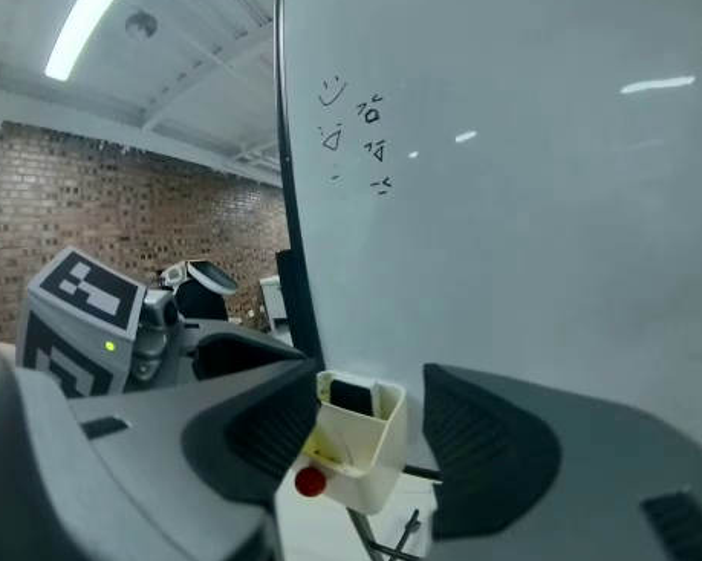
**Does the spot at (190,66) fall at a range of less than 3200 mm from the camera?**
Yes

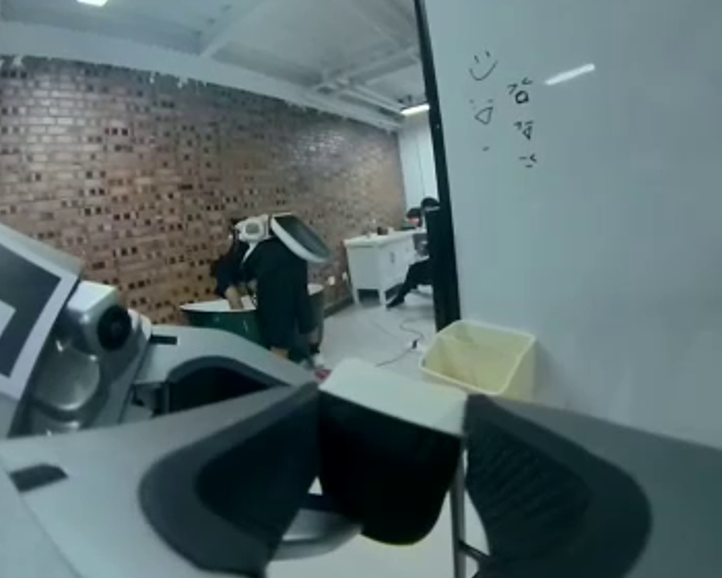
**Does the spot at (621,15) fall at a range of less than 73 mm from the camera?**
No

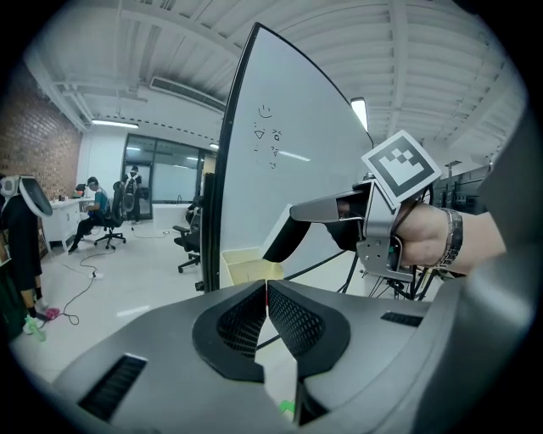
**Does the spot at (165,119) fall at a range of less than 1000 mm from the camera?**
No

